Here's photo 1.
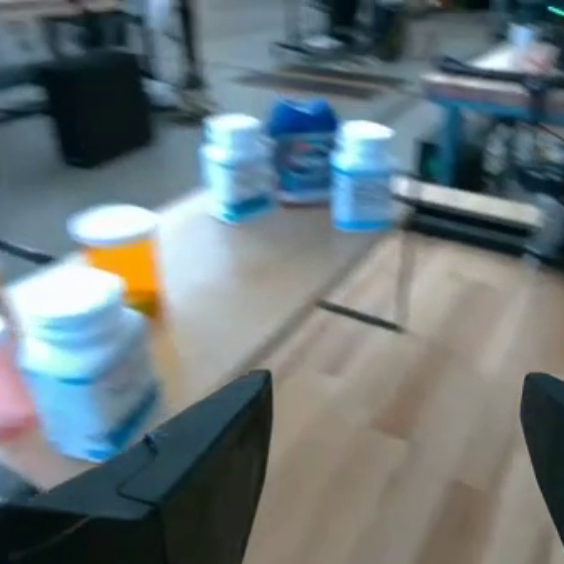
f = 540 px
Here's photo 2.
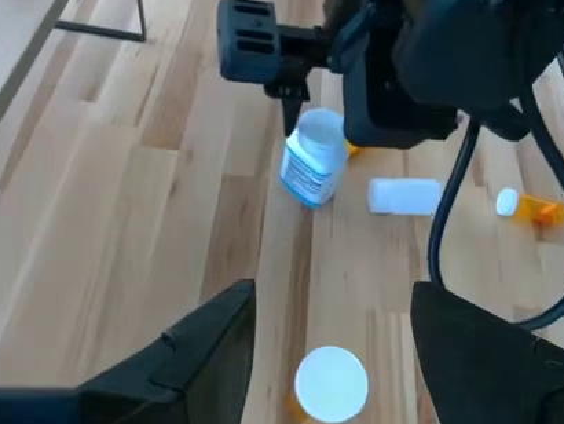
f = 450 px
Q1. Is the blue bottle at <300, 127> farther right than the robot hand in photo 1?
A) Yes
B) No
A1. B) No

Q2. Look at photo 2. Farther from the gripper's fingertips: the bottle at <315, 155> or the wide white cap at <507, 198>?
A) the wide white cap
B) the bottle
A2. A) the wide white cap

